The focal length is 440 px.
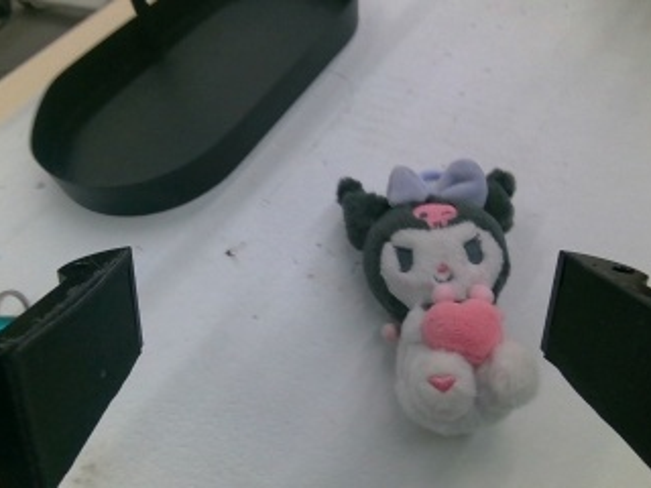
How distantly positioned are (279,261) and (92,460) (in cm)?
13.4

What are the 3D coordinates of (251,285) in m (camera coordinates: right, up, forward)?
(-0.042, -0.023, 0.243)

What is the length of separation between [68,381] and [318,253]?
0.19m

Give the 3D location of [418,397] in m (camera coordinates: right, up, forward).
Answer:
(0.034, -0.056, 0.164)

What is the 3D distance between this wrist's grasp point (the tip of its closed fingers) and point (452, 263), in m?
0.09

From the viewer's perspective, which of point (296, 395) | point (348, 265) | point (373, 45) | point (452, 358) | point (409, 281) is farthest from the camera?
point (373, 45)

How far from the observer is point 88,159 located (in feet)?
0.99

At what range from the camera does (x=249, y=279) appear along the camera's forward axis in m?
0.25

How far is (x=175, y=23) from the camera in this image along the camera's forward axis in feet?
1.23

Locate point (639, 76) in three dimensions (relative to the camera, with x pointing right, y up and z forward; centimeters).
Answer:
(21.3, 11.4, 31.1)

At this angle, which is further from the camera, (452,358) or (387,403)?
(387,403)

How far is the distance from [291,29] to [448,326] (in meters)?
0.30

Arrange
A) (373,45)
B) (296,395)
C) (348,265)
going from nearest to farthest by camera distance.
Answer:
(296,395) → (348,265) → (373,45)

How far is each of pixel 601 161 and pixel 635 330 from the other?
0.770 ft

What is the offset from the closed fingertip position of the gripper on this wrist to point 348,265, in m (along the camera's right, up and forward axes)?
(0.010, -0.004, 0.133)

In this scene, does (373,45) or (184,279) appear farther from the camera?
(373,45)

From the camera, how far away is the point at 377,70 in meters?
0.33

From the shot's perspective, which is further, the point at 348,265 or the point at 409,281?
the point at 348,265

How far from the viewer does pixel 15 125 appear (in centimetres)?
33.3

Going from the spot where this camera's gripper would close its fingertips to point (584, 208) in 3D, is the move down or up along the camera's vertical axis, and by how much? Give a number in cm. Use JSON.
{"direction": "up", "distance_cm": 2.7}

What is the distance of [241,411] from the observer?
208 millimetres

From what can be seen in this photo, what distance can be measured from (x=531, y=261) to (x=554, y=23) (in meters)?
0.22

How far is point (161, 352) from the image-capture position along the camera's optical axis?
0.23m

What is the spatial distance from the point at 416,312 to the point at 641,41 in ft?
0.97

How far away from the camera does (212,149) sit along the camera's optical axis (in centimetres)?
26.2

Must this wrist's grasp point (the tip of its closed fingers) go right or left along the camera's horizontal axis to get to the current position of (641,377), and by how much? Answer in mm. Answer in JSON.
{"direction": "right", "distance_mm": 51}

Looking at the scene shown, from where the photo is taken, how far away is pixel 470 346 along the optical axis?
165mm
